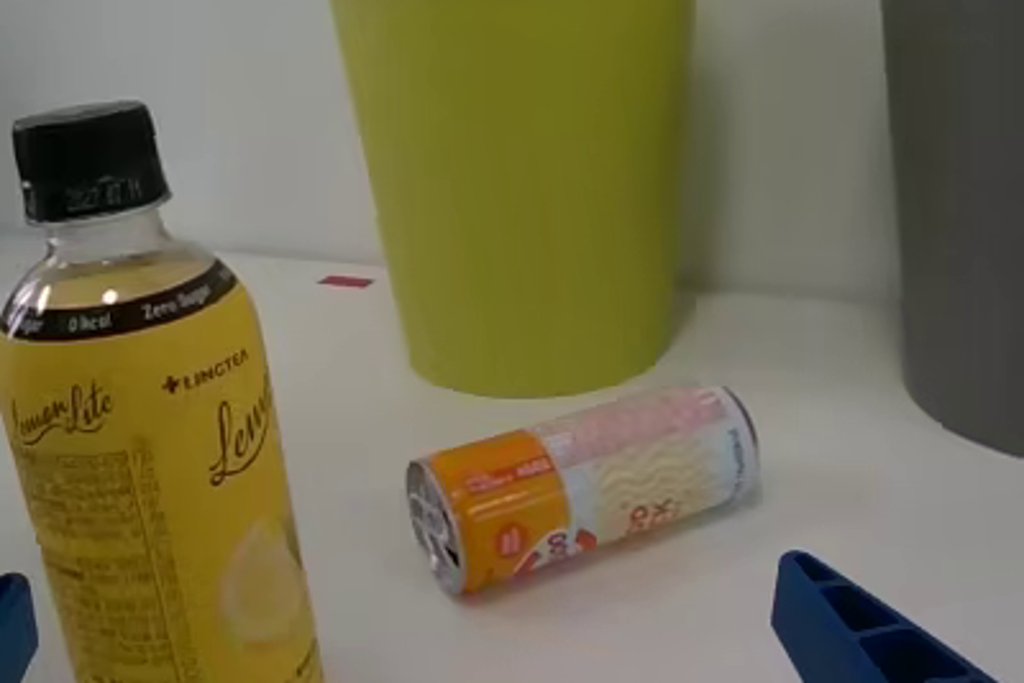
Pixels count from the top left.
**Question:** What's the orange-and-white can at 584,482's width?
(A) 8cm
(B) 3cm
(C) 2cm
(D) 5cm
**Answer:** D

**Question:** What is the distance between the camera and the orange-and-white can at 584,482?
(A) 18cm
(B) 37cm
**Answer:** B

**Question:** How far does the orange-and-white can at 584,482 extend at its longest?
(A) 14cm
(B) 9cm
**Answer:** A

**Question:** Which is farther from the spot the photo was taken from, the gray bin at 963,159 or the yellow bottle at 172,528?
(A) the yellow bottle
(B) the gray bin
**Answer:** B

